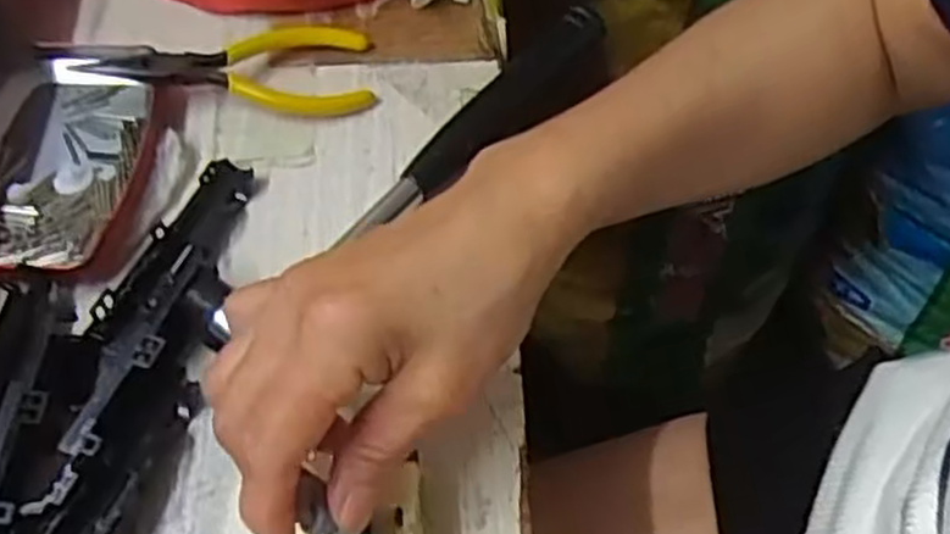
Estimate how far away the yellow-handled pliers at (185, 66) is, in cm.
41.0
